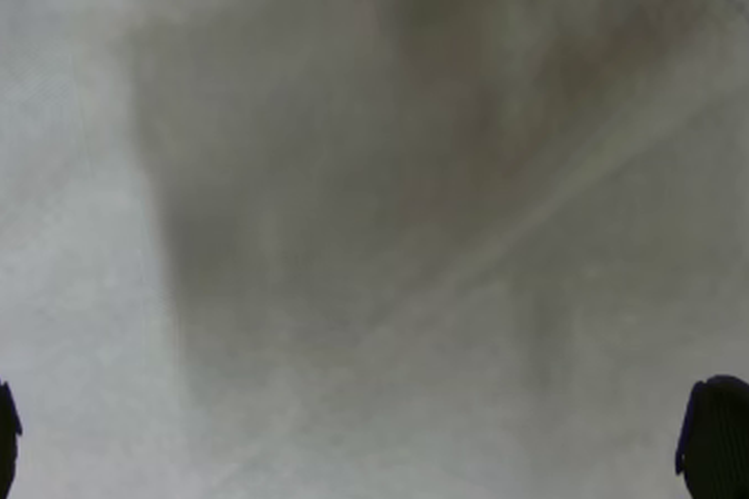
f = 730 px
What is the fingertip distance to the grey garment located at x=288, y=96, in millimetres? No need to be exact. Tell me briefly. 68 mm in a straight line.
